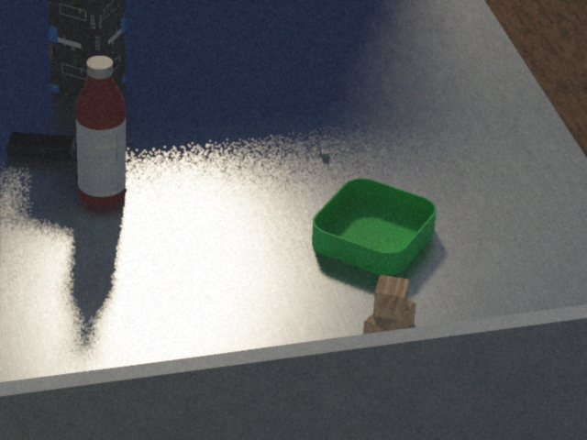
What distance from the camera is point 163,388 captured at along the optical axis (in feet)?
6.332

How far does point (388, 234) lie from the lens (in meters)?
2.407

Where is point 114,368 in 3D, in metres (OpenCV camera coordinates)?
(-0.171, 0.142, 1.923)

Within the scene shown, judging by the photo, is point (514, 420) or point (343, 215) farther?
point (343, 215)

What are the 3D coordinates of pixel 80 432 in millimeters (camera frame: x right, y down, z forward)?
(-205, 204, 1936)

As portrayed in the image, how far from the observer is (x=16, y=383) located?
1.901 meters

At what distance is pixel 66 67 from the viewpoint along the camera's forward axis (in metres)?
2.603

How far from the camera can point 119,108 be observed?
7.768 feet

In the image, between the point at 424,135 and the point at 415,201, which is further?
the point at 424,135

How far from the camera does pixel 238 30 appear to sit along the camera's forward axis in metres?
2.780

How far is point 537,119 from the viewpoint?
2.628 m

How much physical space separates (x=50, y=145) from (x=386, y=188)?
1.383 ft

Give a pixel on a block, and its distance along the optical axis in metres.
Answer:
(40, 146), 2.501 metres

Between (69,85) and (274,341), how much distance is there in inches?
21.92

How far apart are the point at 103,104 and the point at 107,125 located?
27 mm

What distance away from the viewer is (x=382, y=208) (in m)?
2.449

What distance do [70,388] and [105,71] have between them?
1.802 ft

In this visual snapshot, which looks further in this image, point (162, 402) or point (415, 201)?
point (415, 201)

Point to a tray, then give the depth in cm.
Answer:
(373, 225), 242.0 cm
